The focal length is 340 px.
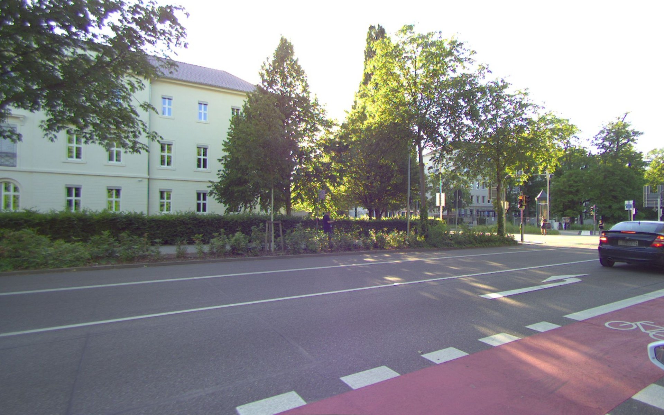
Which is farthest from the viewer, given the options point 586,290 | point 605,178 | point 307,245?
point 605,178

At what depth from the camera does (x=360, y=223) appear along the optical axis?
22.8 metres

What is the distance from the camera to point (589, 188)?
53.2 m

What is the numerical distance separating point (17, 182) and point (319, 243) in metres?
24.9

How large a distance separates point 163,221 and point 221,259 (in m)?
6.71

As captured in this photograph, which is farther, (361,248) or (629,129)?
(629,129)

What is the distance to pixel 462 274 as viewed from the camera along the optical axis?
331 inches

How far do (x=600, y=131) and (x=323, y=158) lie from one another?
51469mm

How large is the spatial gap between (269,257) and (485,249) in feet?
31.2

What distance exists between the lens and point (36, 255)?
31.6 ft

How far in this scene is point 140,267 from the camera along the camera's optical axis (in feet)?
31.9

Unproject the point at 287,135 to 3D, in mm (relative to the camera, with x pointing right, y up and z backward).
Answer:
(-1962, 2969, -14160)

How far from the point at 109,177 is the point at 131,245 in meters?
19.9

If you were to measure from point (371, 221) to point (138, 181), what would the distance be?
20038 mm

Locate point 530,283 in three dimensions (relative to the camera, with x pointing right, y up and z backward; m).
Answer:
(4.24, -1.52, -7.37)

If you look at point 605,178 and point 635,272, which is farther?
point 605,178

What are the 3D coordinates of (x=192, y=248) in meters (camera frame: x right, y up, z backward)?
(-5.89, -1.54, -14.07)

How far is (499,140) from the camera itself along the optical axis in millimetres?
19008

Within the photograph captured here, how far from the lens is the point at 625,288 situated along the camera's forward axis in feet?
23.3

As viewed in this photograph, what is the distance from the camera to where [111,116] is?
11146 mm

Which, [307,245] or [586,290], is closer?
[586,290]

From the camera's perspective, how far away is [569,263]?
10.2 m

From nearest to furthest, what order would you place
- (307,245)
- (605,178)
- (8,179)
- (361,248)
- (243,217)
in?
(307,245) < (361,248) < (243,217) < (8,179) < (605,178)
